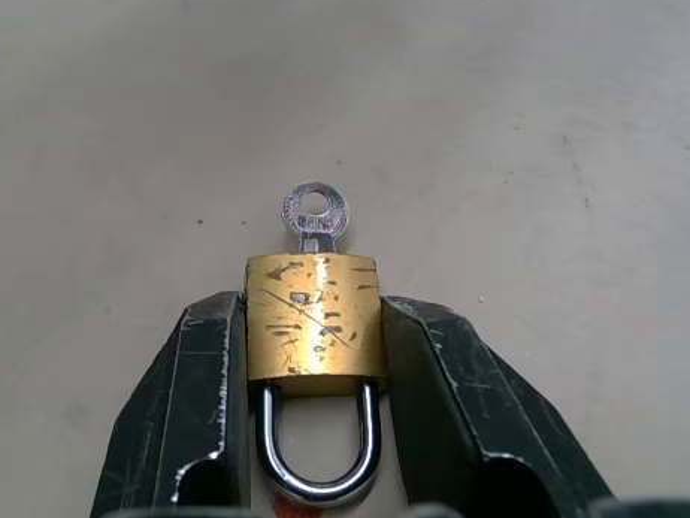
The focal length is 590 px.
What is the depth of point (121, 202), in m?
0.112
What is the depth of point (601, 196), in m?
0.117
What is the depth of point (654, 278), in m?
0.108
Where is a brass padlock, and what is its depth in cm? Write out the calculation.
Position in the image: (312, 300)
Opposite edges: (309, 182), (322, 505)
Size in the image = √((322 − 309)² + (505 − 182)²) = 323 px
Actual size ≈ 5.7 cm
Depth = focal length × actual size ÷ size in the image = 590 × 5.7 ÷ 323 = 10.4 cm
